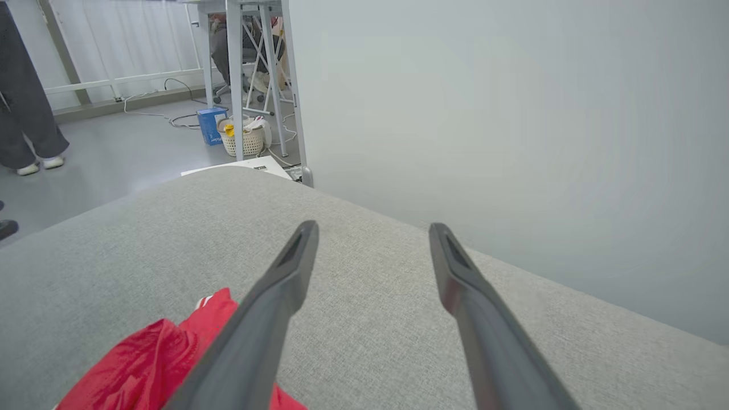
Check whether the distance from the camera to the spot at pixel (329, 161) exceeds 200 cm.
no
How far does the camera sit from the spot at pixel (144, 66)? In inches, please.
87.1 in
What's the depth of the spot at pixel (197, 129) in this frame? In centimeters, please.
181.3 cm
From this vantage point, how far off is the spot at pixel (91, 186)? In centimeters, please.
118.5 cm
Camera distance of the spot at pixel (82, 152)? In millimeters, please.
1513 mm
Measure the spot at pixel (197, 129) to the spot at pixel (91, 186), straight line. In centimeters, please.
75.7 cm
